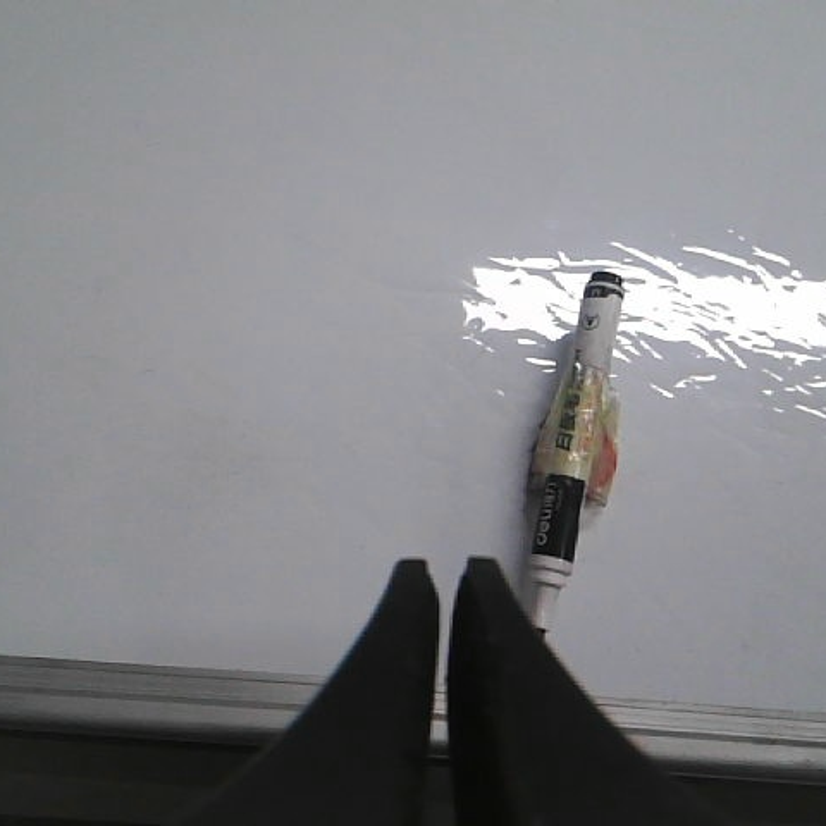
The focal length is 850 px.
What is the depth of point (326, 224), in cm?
34.9
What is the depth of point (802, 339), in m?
0.35
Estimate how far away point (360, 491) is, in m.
0.31
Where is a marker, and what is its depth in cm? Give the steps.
Position in the image: (573, 451)
Edges: (534, 445), (618, 462)
Apparent size = √((618 − 534)² + (462 − 445)²) = 86 px
Real size ≈ 3.2 cm
Distance = focal length × real size / apparent size = 850 × 3.2 / 86 = 31.6 cm
